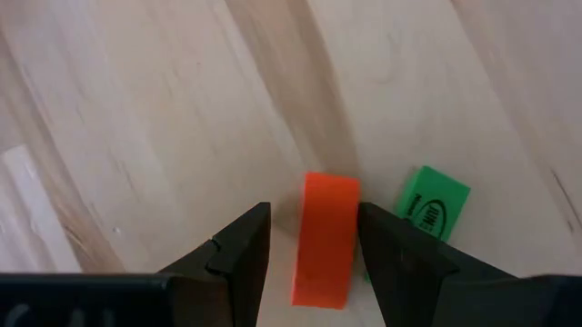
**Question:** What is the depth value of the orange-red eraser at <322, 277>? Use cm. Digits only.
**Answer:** 10.3

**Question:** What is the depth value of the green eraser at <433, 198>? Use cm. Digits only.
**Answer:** 10.6

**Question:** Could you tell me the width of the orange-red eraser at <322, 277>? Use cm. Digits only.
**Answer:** 1.9

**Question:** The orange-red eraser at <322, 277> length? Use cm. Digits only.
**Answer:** 4.6

